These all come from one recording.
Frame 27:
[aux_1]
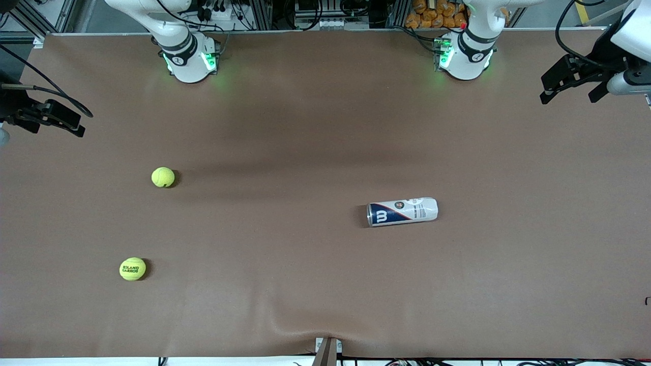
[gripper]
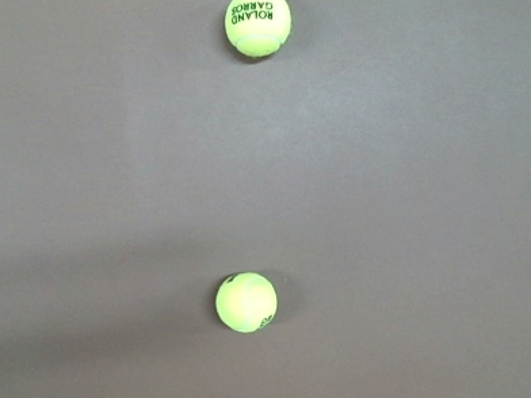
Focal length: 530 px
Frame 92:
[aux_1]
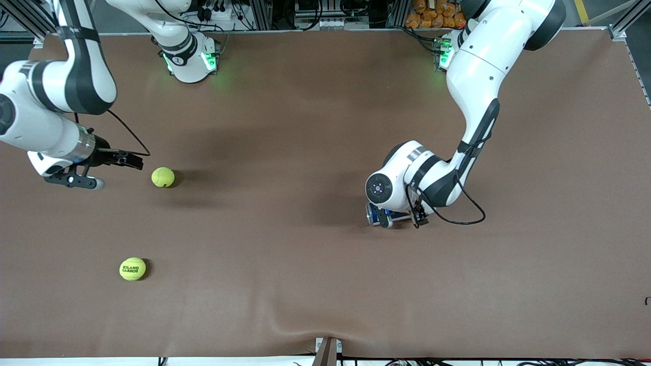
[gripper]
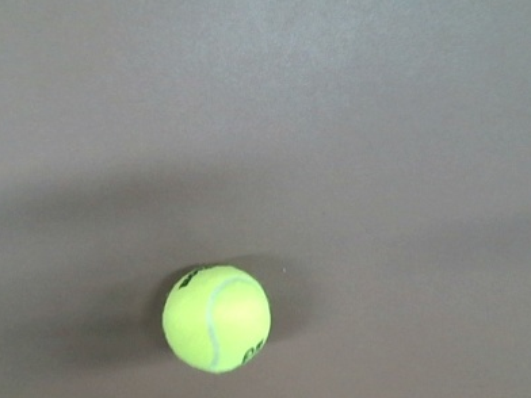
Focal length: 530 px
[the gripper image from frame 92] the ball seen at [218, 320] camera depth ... 33 centimetres
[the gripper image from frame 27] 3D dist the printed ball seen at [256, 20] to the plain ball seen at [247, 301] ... 29 centimetres
